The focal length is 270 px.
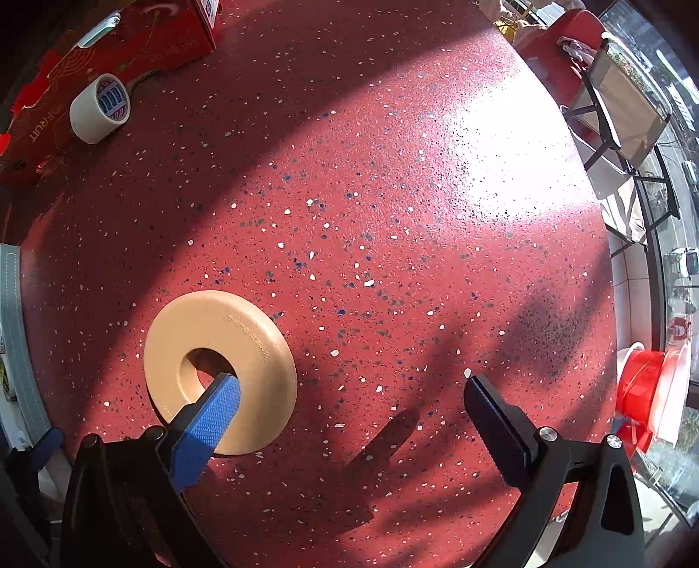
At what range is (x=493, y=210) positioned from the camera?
5.17 inches

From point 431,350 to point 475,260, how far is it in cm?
5.3

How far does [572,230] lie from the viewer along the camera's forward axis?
0.438 ft

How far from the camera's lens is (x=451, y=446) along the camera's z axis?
0.13 metres

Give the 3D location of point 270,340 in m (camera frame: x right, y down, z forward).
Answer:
(-0.038, 0.019, 0.120)

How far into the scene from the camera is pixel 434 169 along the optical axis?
0.426 ft

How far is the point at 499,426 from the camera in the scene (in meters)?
0.07

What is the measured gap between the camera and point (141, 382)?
12.2cm

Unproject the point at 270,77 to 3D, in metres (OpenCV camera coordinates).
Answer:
(-0.053, -0.143, 0.125)

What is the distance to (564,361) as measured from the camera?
5.29 inches

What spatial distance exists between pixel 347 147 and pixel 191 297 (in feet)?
0.37

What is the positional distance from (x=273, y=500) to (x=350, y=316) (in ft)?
0.41

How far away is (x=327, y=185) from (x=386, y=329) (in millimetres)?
78

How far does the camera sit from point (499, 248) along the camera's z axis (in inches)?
5.16

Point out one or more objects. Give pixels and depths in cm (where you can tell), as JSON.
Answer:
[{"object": "white tape roll", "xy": [98, 109]}, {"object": "red cardboard box", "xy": [109, 57]}, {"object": "red speckled tabletop", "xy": [371, 210], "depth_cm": 12.9}]
